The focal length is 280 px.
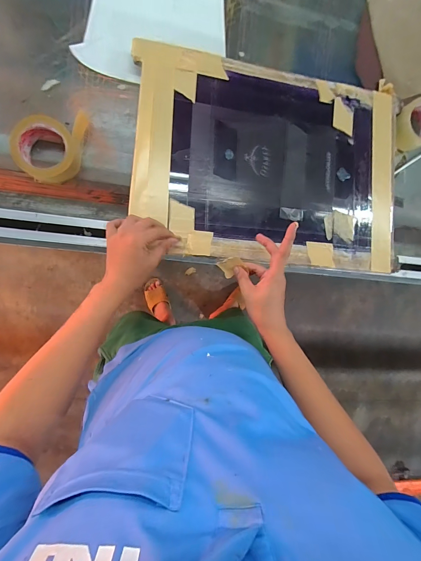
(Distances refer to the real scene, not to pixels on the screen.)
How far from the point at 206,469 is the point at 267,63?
2.367 feet

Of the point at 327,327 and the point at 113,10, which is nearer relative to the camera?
the point at 113,10

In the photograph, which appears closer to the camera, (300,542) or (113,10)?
(300,542)

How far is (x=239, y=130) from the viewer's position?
55.5 cm

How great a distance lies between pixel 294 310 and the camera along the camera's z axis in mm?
1609

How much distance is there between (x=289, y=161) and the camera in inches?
22.25

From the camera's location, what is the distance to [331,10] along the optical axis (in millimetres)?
609

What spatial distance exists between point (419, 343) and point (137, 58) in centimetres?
186.5

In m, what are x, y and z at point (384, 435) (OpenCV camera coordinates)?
(0.990, 0.881, 1.606)

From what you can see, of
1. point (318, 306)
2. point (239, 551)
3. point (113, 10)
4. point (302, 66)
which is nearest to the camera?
point (239, 551)

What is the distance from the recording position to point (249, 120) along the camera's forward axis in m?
0.557

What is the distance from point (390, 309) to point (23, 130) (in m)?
1.764

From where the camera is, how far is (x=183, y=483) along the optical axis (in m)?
0.200

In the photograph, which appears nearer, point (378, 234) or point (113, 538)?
point (113, 538)

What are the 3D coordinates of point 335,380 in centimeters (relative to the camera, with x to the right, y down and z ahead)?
(66.6, 53.3, 150.4)

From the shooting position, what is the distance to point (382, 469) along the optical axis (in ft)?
1.162

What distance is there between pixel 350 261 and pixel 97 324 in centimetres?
49.2

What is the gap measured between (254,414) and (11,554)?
0.201 m

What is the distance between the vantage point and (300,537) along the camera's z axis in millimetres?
176

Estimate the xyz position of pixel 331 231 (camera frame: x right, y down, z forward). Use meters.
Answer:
(0.247, -0.100, 0.574)

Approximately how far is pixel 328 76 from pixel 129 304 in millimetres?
1101

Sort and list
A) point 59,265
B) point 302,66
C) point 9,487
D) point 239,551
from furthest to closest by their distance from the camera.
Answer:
point 59,265, point 302,66, point 9,487, point 239,551

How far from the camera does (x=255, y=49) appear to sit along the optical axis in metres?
0.586
